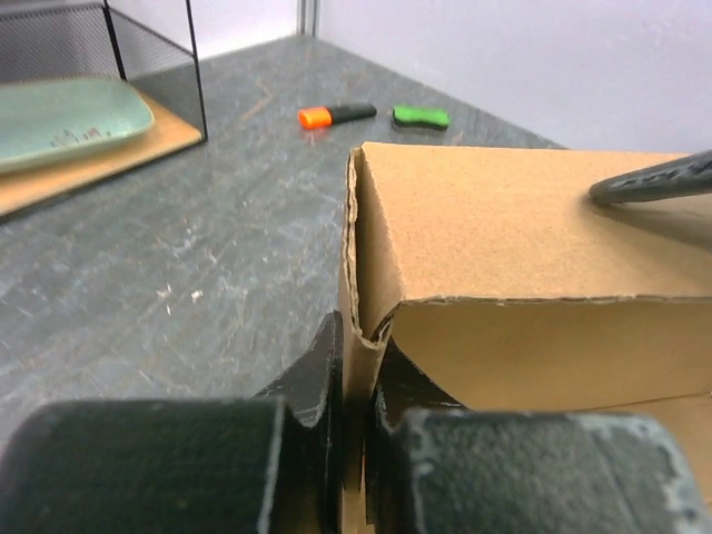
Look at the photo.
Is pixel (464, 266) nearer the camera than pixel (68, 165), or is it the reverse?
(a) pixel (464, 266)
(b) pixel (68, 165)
a
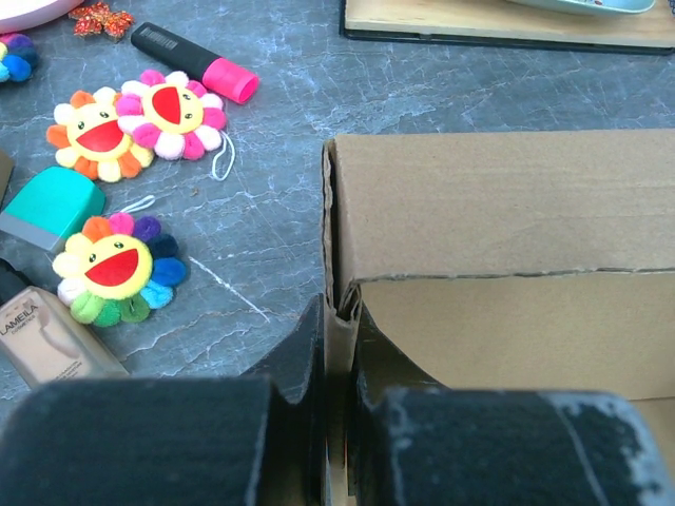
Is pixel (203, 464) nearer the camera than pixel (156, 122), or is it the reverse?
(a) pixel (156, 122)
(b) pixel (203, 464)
b
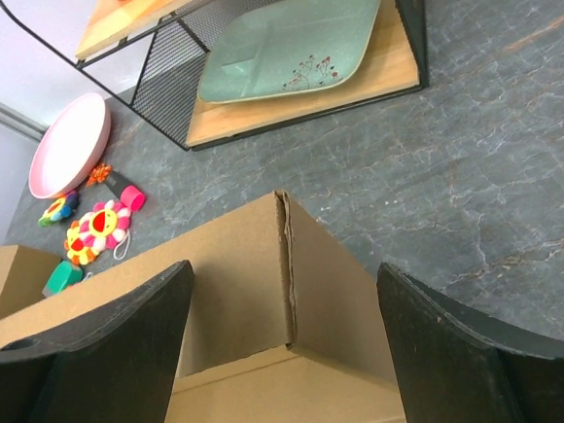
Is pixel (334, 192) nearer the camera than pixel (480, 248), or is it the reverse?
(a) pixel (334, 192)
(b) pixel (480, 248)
b
